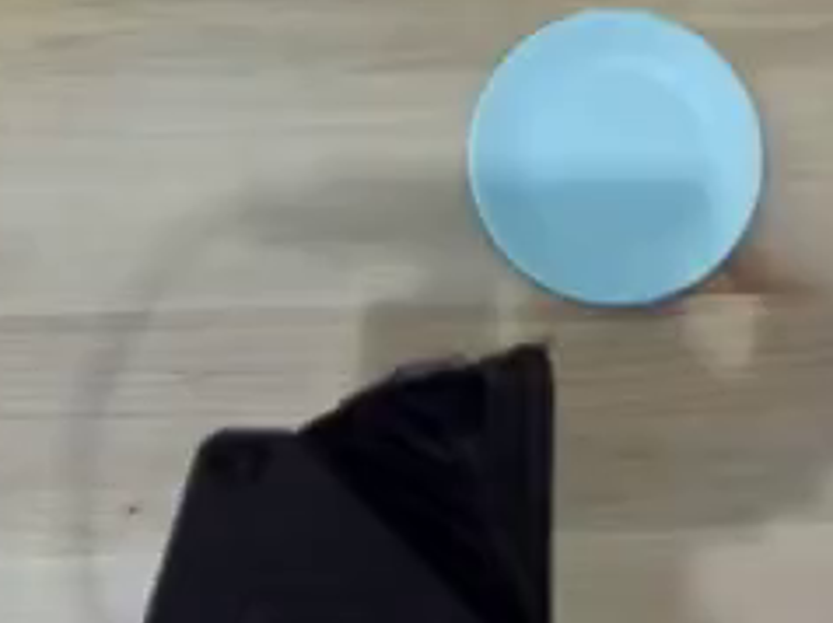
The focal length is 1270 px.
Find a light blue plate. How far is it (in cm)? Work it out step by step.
Pixel: (614, 127)
Edge pixels: (616, 12), (616, 306)
Size in the image = 306 - 12 = 294 px
Real size: about 11.4 cm
Distance = focal length * real size / size in the image = 1270 * 11.4 / 294 = 49.2 cm
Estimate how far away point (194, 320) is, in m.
0.488
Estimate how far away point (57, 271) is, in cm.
48.5
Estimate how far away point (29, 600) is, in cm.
48.1
